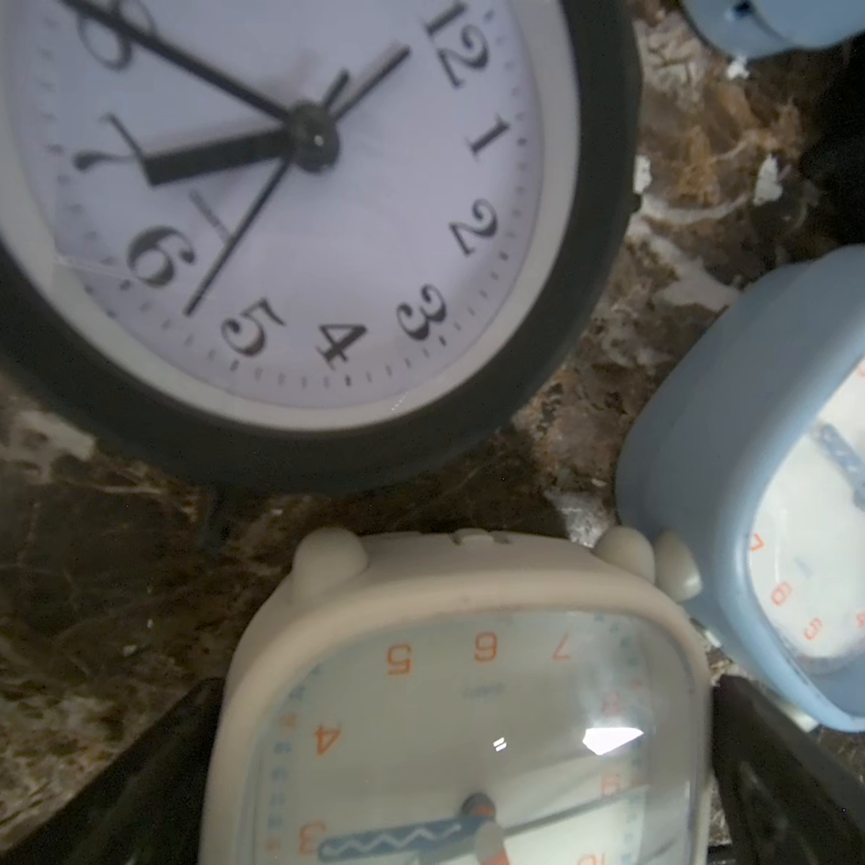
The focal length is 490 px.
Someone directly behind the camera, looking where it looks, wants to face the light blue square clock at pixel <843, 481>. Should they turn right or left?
Right.
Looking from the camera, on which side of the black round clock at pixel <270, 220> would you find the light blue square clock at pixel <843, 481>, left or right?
Right.
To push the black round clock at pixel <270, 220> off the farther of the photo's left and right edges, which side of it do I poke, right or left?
Left.
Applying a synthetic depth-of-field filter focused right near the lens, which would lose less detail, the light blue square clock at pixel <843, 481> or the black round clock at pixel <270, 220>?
The black round clock.
